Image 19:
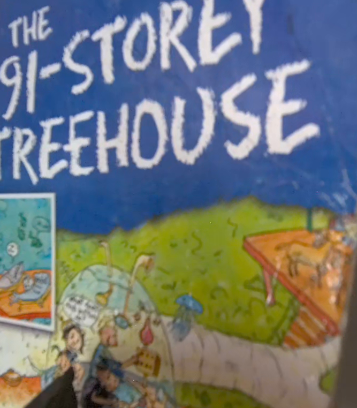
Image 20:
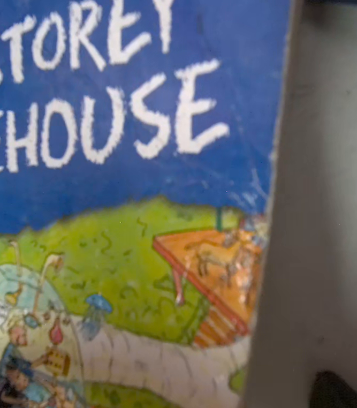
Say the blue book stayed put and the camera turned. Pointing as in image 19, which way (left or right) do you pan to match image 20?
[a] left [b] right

b

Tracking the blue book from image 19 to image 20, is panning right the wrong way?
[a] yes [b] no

a

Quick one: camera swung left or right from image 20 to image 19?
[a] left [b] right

a

